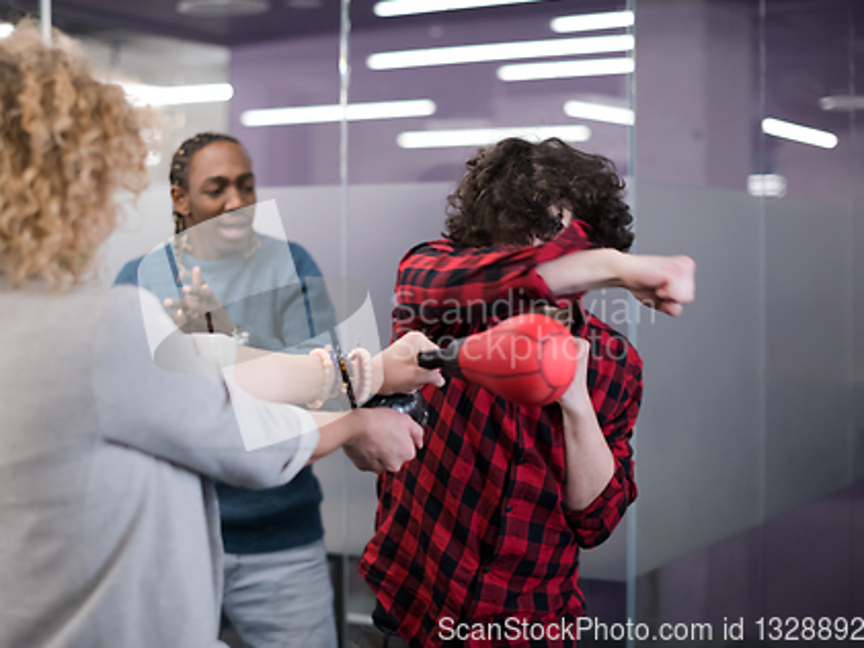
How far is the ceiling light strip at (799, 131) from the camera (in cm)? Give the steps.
Edge pixels: (761, 123), (837, 143)
Real size ~ 25.7 cm
Size in the image = sqrt((837 - 761)**2 + (143 - 123)**2) = 79 px
Focal length ~ 800 px
Distance = focal length * real size / size in the image = 800 * 25.7 / 79 = 260.3 cm
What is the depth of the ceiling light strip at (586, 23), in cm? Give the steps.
Edge pixels: (549, 26), (633, 18)
Real size ~ 25.7 cm
Size in the image = sqrt((633 - 549)**2 + (26 - 18)**2) = 84 px
Distance = focal length * real size / size in the image = 800 * 25.7 / 84 = 244.8 cm
